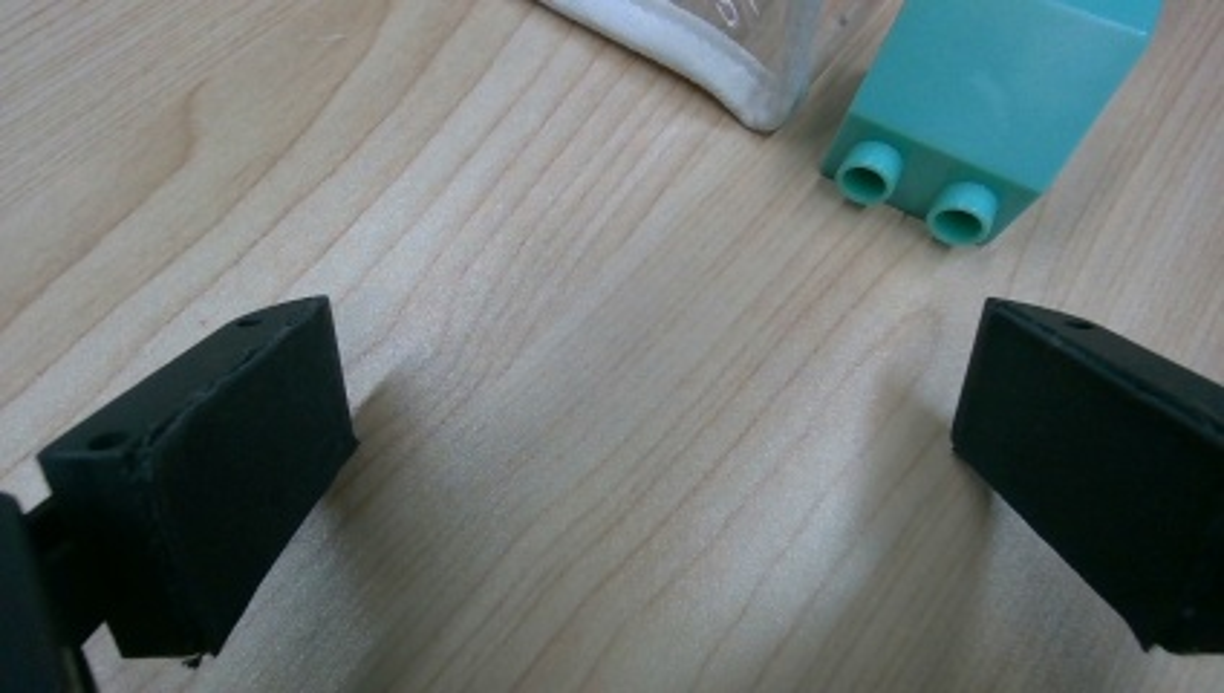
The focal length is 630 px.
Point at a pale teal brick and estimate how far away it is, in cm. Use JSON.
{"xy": [997, 99], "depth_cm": 9.2}
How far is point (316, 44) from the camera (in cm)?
12.3
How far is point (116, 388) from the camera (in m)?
0.096
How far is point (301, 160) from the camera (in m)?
0.113
